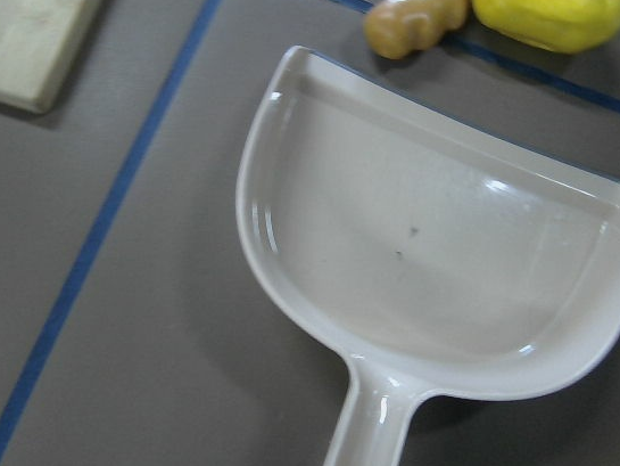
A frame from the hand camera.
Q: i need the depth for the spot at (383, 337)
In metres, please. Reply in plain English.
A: The depth is 0.302 metres.
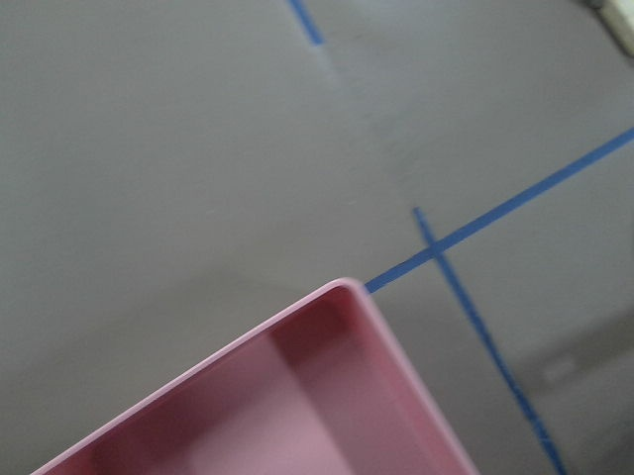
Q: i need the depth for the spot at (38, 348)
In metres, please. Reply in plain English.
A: The depth is 0.362 metres.
